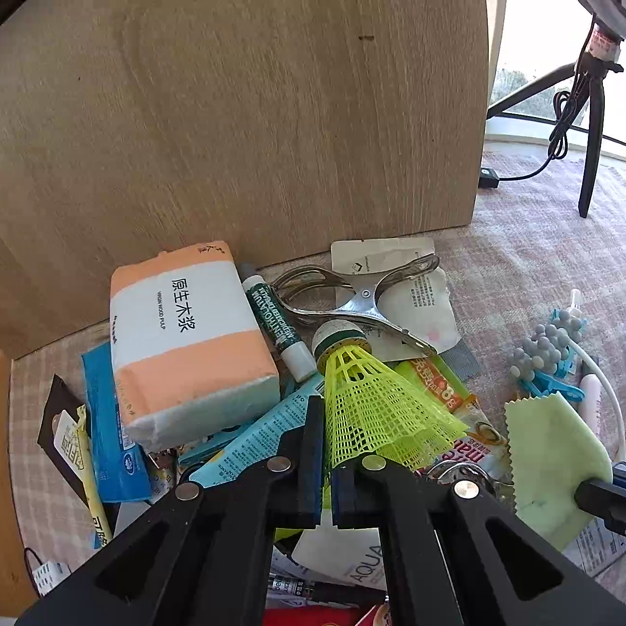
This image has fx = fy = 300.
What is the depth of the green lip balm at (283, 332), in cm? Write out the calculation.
Actual size ~ 6.8 cm
Endpoints: (249, 276), (309, 376)
Size in pixels = sqrt((309 - 249)**2 + (376 - 276)**2) = 117 px
Distance = focal length * actual size / size in pixels = 300 * 6.8 / 117 = 17.4 cm
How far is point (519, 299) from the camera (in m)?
0.19
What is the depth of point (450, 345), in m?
0.16
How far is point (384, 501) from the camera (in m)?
0.07
